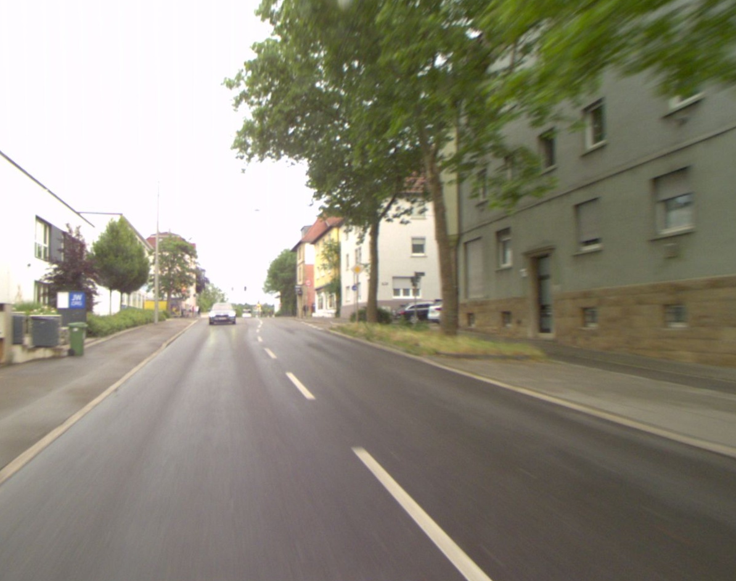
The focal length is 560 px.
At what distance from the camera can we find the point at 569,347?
2100 cm

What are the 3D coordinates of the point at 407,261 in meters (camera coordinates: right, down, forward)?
(2.33, -2.11, 43.96)

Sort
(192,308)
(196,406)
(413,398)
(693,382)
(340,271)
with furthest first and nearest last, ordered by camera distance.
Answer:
(192,308) → (340,271) → (693,382) → (413,398) → (196,406)

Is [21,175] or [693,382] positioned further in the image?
[21,175]

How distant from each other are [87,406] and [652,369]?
1320 cm

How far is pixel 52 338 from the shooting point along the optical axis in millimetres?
13684

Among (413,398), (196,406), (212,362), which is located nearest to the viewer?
(196,406)

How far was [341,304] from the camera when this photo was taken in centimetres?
5636

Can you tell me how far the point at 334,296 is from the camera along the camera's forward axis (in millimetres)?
55672

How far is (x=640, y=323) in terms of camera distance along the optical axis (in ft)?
58.8

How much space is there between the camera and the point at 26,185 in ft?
94.7

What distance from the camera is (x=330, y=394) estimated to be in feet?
32.5

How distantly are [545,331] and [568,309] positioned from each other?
79.1 inches

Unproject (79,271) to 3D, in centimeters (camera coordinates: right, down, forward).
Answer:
(-1509, -104, 2671)

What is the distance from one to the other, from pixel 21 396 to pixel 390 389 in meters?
6.52

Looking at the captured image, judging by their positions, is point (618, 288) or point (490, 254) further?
point (490, 254)

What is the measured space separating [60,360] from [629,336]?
1594 centimetres

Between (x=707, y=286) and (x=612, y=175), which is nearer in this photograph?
(x=707, y=286)

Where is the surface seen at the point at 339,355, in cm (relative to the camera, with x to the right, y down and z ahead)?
(-96, 185, 1636)

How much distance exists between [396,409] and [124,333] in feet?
62.4

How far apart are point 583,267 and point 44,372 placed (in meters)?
16.7

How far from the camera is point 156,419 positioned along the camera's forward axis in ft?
24.6

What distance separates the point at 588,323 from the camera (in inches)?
803
